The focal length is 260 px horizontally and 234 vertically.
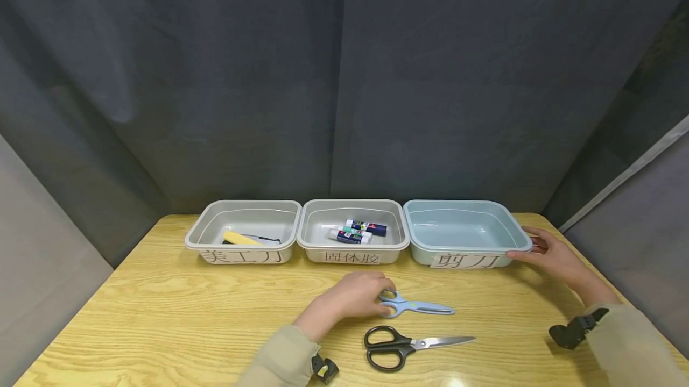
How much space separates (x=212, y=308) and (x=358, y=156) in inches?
16.89

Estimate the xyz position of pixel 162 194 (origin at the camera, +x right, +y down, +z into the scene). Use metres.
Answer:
(-0.426, 0.005, 0.651)

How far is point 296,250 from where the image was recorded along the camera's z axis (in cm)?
57.5

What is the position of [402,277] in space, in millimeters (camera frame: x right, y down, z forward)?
(132, 186, 519)

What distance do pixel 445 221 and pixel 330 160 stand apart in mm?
304

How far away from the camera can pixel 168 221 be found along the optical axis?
0.708 meters

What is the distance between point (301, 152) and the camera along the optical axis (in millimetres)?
555

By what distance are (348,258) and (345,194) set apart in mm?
174

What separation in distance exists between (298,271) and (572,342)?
0.446 m

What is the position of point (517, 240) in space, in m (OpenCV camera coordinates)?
(0.354, 0.104, 0.512)

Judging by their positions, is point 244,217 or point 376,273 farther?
point 244,217

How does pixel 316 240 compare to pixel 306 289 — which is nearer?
pixel 306 289

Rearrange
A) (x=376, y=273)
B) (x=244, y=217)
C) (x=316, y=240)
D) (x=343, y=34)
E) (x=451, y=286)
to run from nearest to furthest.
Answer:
(x=343, y=34) → (x=376, y=273) → (x=451, y=286) → (x=316, y=240) → (x=244, y=217)

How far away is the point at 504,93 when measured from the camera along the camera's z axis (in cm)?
45.5

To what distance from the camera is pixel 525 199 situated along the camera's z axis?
63.4cm

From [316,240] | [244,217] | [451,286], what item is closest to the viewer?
[451,286]

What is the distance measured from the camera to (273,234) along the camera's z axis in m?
0.624

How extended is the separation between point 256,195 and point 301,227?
0.578 feet

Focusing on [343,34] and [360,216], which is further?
[360,216]

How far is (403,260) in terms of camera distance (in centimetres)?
55.9

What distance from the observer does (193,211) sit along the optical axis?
72.5cm

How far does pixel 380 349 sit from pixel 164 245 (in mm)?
545

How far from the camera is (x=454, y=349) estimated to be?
40.6 cm
